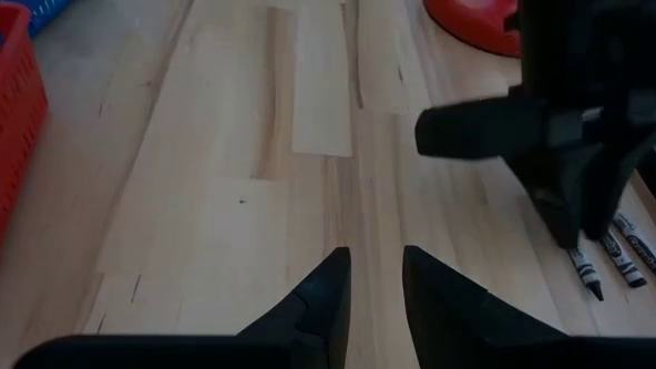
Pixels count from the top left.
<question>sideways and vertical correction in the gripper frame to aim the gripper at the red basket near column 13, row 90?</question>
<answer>left 17.2 cm / up 4.5 cm</answer>
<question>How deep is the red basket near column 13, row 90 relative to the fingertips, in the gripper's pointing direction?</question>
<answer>8.6 cm</answer>
